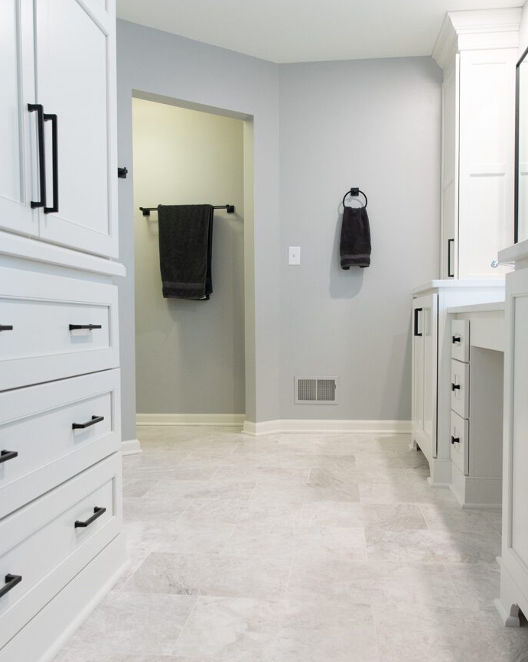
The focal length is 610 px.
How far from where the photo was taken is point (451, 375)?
262 centimetres

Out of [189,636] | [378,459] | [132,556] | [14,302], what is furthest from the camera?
[378,459]

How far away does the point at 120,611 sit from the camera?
4.85ft

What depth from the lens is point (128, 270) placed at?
10.7ft

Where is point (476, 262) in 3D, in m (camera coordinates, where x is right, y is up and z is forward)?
(1.18, 0.38, 3.40)

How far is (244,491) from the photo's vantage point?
8.47 feet

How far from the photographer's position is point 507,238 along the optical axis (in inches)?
133

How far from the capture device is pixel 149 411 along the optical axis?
166 inches

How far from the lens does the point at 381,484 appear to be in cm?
269

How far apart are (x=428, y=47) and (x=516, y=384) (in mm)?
3003

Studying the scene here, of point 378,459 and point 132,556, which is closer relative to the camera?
point 132,556

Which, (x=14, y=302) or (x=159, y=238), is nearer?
(x=14, y=302)

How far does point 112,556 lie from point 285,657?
0.60 m

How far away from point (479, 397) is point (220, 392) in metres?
2.17

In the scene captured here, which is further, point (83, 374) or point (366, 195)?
point (366, 195)

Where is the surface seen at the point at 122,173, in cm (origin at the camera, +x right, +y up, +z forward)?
(-74, 83, 322)

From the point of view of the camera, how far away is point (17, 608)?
112 centimetres

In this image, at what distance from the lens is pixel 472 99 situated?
11.2 ft

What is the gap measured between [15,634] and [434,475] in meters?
1.96

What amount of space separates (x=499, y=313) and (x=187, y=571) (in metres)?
1.28

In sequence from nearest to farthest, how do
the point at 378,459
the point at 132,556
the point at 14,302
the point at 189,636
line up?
the point at 14,302 → the point at 189,636 → the point at 132,556 → the point at 378,459

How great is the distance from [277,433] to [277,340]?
603 mm

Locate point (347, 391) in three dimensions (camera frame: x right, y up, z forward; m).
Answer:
(0.54, -0.39, 3.93)
